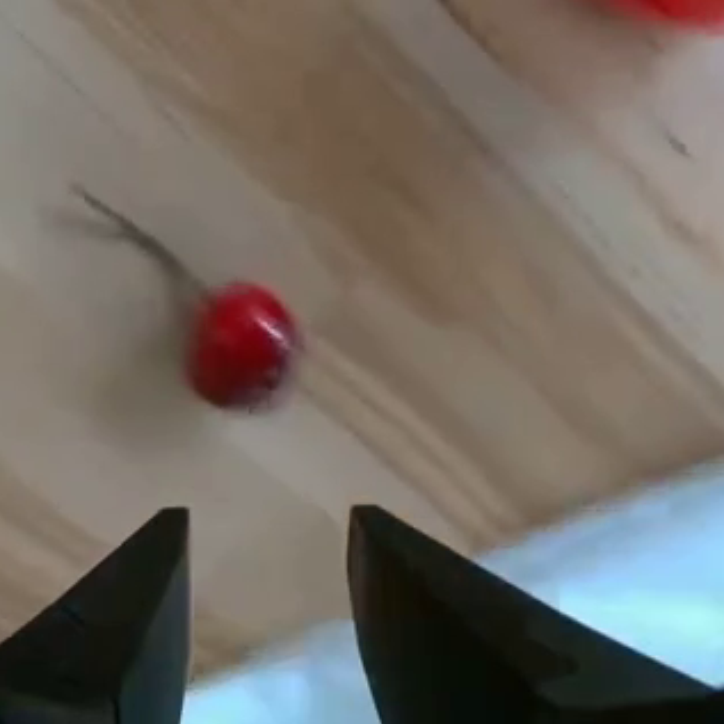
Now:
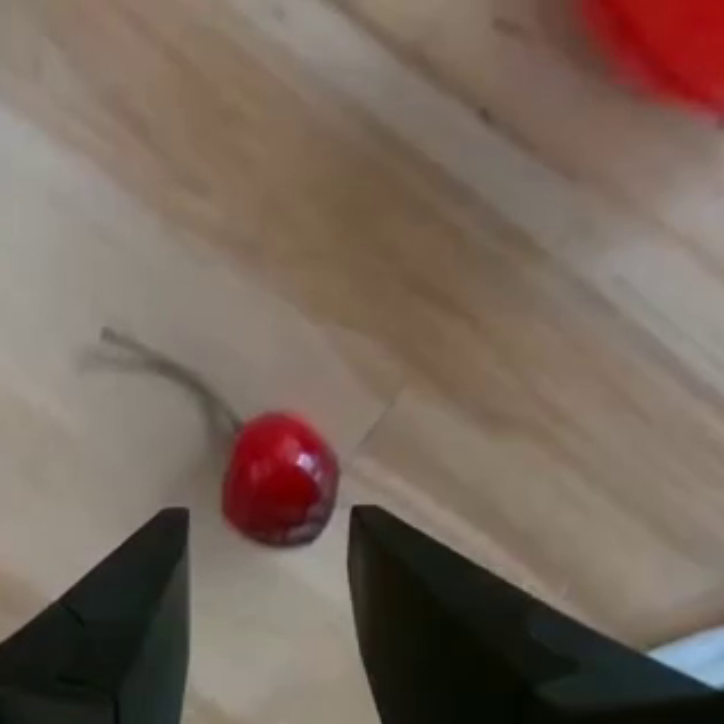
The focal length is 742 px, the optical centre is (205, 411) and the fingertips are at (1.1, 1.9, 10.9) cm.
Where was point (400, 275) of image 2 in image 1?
[365, 162]
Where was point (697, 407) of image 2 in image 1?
[609, 307]
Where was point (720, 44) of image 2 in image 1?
out of view
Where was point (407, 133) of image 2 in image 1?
[380, 18]
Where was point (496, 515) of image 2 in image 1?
[435, 401]
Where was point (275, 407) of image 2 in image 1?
[241, 278]
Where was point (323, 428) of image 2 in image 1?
[288, 303]
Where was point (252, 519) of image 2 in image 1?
[213, 389]
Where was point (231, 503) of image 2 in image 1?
[193, 373]
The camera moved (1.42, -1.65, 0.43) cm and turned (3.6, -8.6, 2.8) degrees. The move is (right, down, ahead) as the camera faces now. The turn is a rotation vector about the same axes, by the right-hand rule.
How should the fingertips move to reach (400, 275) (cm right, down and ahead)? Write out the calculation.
In image 1: (365, 162)
Lens distortion: small
Corrected for the turn = (365, 162) rotated by (-3.6, 8.6, -2.8) degrees = (470, 193)
Parallax in y = 193 - 275 = -82 px
Pixels from centre = 193 - 411 = -218 px
Depth = (focal length * move down - pixels from centre * move ahead) / parallax = (742 * (-1.65) - (-218) * 0.43) / (-82) = (-1224.3 - (-93.74)) / (-82) = -1130.56 / (-82) = 13.8 cm
Right of the camera = (x - centre x) * depth / focal length = (400 - 205) * 13.8 / 742 = 3.6 cm
Down from the camera = (y - centre y) * depth / focal length = (275 - 411) * 13.8 / 742 = -2.5 cm
From the fingertips = (right, down, depth) - fingertips = (3.6, -2.5, 13.8) - (1.1, 1.9, 10.9) = (2.5, -4.4, 2.9) cm
Would closing now pinch that exact spot? no
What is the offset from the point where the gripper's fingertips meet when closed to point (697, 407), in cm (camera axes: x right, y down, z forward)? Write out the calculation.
In image 1: (609, 307)
Lens distortion: small
Corrected for the turn = (609, 307) rotated by (-3.6, 8.6, -2.8) degrees = (758, 322)
Parallax in y = 322 - 407 = -85 px
Pixels from centre = 322 - 411 = -89 px
Depth = (focal length * move down - pixels from centre * move ahead) / parallax = (742 * (-1.65) - (-89) * 0.43) / (-85) = (-1224.3 - (-38.27)) / (-85) = -1186.03 / (-85) = 14.0 cm
Right of the camera = (x - centre x) * depth / focal length = (697 - 205) * 14.0 / 742 = 9.3 cm
Down from the camera = (y - centre y) * depth / focal length = (407 - 411) * 14.0 / 742 = -0.1 cm
From the fingertips = (right, down, depth) - fingertips = (9.3, -0.1, 14.0) - (1.1, 1.9, 10.9) = (8.2, -2.0, 3.1) cm
Would closing now pinch that exact spot? no
